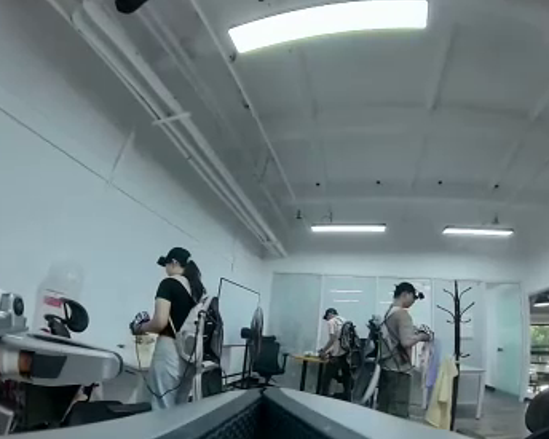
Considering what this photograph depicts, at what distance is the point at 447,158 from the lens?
10.540ft

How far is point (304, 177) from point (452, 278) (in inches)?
133.56

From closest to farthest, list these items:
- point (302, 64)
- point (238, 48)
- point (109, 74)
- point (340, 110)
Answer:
1. point (238, 48)
2. point (109, 74)
3. point (302, 64)
4. point (340, 110)

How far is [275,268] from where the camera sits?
16.742ft

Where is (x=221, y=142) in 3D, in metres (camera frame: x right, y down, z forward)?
(-0.742, -1.096, 3.398)

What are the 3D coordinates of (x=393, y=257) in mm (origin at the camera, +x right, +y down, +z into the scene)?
(2359, 690, 4478)

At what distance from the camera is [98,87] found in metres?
1.814

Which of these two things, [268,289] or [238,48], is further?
[268,289]

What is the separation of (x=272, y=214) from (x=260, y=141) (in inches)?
71.66

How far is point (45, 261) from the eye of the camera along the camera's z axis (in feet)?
4.126

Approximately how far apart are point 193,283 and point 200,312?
285 millimetres

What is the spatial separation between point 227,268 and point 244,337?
1096 millimetres

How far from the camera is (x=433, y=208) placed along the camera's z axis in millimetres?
4042

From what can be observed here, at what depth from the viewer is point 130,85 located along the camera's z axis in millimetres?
1707

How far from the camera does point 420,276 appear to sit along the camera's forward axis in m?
4.150

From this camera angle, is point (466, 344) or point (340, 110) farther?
point (466, 344)

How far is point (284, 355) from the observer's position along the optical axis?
3775 mm

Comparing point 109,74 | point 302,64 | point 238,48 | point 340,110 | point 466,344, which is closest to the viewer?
point 238,48

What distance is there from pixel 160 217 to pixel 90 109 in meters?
1.248

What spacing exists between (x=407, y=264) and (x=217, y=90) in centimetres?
431.2

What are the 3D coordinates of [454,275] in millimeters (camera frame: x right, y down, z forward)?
(3463, 926, 3957)

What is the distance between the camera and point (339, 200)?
13.973 ft

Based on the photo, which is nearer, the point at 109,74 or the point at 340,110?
the point at 109,74
